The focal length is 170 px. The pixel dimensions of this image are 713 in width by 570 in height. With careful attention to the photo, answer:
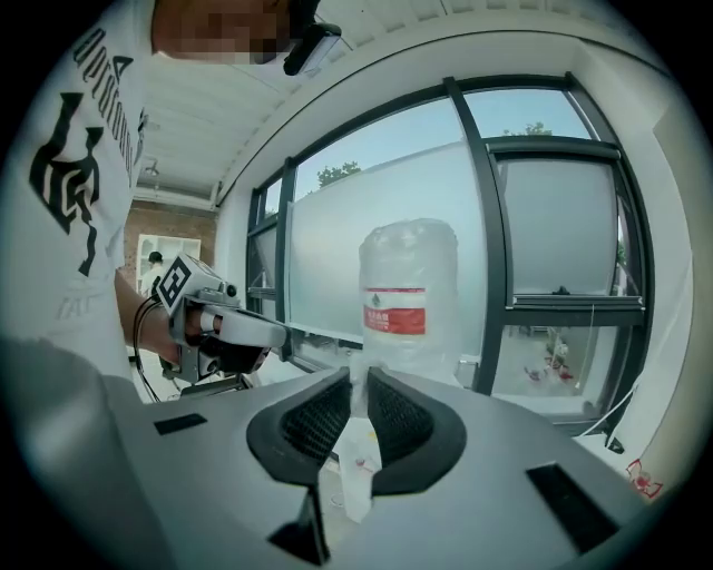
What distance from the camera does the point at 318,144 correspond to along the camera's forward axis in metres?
1.35

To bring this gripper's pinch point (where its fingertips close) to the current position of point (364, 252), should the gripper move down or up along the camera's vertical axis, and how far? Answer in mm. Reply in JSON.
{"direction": "up", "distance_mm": 142}

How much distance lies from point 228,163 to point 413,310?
299.6 centimetres

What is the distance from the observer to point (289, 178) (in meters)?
1.58

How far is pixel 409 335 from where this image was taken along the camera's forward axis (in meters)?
0.34

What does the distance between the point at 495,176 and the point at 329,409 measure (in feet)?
3.34

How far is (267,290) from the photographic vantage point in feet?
5.79

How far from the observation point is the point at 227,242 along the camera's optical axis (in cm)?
189.8

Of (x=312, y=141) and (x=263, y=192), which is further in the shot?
(x=263, y=192)

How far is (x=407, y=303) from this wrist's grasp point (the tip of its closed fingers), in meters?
0.26

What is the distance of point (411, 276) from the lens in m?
0.34

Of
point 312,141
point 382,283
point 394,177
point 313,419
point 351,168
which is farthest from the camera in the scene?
point 312,141

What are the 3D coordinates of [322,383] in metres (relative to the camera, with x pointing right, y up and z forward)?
(-0.020, -0.055, 0.085)

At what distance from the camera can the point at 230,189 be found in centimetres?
206.5

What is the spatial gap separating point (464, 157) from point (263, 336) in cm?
117.1

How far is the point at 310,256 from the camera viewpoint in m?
1.42

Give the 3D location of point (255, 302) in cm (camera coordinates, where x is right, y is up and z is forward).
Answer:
(-139.2, -22.4, 205.5)

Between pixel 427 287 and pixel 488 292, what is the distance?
1.764 ft

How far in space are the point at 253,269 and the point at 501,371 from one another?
270.3cm

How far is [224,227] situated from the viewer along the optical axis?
205.9 cm

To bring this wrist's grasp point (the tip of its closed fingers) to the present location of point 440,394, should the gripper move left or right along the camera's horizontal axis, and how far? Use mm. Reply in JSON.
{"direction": "right", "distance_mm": 43}

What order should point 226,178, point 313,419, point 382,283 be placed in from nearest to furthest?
point 313,419, point 382,283, point 226,178

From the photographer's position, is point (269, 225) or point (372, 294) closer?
point (372, 294)

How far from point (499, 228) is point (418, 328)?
667mm

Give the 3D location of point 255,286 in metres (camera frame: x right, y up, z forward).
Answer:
(-1.354, -0.013, 2.003)

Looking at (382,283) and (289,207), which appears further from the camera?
(289,207)

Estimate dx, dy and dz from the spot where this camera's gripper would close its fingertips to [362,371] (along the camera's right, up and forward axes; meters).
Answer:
(0.010, -0.005, 0.000)
